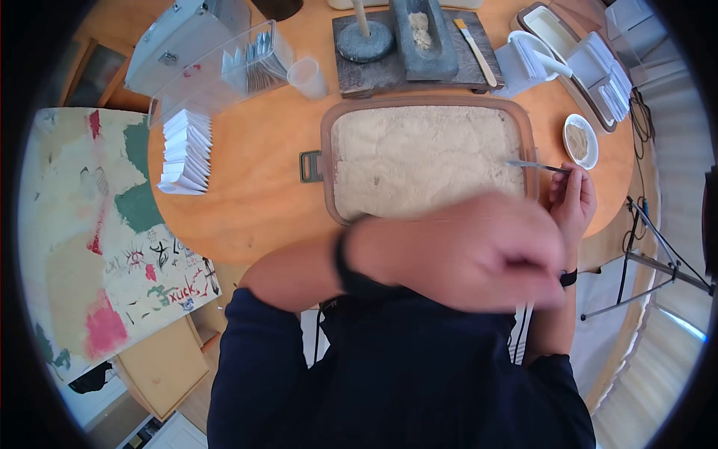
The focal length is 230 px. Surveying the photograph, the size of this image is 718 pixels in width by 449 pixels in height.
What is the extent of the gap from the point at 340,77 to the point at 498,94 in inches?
9.03

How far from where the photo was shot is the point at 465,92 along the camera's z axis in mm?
274

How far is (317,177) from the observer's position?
27.8 centimetres

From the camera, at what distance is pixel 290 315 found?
259mm

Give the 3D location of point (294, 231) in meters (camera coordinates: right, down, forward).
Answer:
(-0.112, 0.009, 0.328)

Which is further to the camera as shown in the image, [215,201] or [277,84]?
[215,201]

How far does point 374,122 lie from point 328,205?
128 mm

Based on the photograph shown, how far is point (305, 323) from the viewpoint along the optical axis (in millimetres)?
356

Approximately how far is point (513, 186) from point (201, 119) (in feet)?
1.672

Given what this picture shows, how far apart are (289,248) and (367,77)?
0.230m

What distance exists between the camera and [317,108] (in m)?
0.296

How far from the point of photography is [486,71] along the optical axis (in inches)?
8.97

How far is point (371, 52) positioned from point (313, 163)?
16.0cm

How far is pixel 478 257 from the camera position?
11.3cm

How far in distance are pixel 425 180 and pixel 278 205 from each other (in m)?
0.210

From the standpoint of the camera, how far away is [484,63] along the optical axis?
0.742 feet

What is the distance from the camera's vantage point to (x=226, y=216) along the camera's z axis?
0.326 m

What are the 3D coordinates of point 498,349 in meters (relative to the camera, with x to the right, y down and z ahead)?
(0.181, 0.176, 0.254)

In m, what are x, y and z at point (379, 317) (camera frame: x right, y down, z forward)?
(0.013, 0.126, 0.298)
